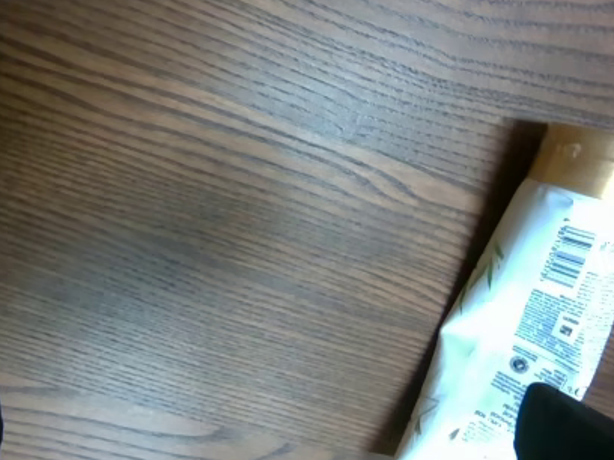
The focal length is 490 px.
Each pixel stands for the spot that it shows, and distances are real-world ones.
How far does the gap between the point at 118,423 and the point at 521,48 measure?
0.272m

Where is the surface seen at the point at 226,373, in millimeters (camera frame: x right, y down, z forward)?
(-43, 76, 252)

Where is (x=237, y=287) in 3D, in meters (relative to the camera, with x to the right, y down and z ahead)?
(-0.035, 0.029, 0.240)

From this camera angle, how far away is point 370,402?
274 mm

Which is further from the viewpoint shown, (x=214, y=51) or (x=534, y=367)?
(x=534, y=367)

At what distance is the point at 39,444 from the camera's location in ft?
0.798

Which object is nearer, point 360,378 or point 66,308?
point 66,308

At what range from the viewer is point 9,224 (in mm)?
211

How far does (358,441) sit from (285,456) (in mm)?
43

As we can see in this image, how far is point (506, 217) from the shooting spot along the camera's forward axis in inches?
9.68

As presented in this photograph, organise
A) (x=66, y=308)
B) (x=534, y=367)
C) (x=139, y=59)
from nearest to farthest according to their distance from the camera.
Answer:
(x=139, y=59) → (x=66, y=308) → (x=534, y=367)

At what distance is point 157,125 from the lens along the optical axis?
0.697ft

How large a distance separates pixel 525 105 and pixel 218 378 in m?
0.202

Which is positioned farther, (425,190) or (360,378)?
(360,378)

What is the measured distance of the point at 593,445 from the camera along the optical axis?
7.5cm

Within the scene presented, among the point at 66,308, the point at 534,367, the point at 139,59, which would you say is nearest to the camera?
the point at 139,59

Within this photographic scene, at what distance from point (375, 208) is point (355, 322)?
0.061m

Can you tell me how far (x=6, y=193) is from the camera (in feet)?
0.679

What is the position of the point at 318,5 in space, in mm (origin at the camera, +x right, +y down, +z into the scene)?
(4, -97, 213)

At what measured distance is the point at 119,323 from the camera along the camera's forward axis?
0.766 feet

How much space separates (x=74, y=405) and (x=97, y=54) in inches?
6.87

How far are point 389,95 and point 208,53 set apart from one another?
0.084 metres

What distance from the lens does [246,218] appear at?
0.761ft
